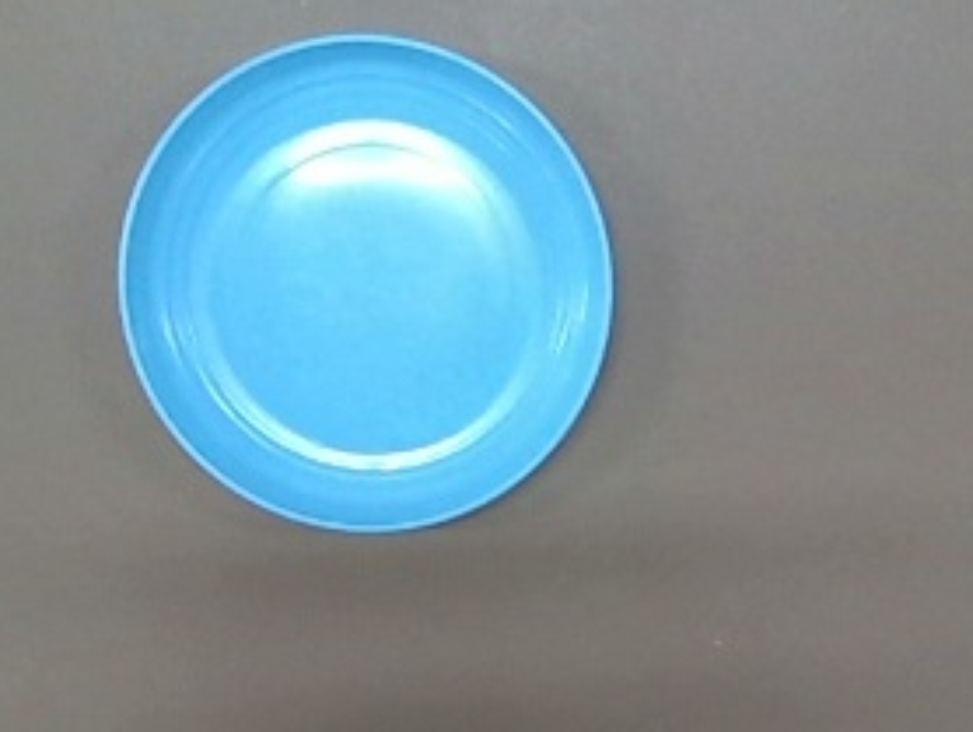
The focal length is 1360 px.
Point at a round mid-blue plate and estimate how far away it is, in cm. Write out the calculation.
Position in the image: (362, 257)
Endpoints: (365, 36), (365, 530)
Apparent size = 530 - 36 = 494 px
Real size ≈ 19.8 cm
Distance from the camera = focal length × real size / apparent size = 1360 × 19.8 / 494 = 54.5 cm
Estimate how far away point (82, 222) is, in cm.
56.2
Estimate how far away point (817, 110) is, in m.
0.553
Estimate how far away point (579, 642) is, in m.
0.596
